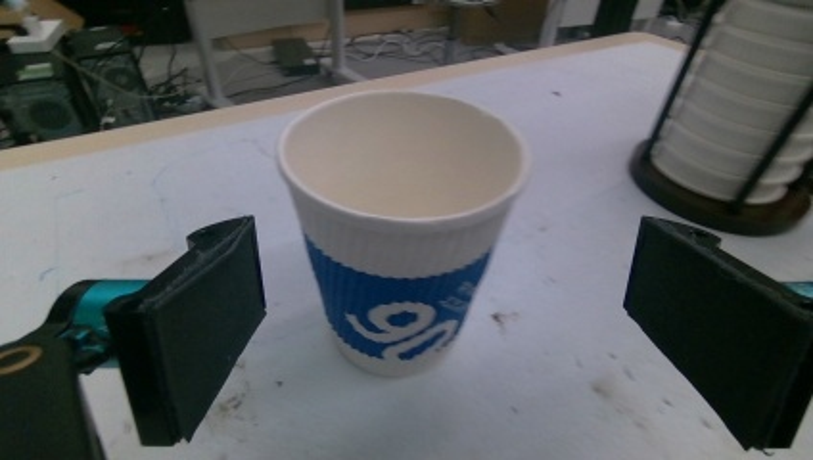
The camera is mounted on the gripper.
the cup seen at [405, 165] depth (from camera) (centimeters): 16.9
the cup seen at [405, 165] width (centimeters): 6.8
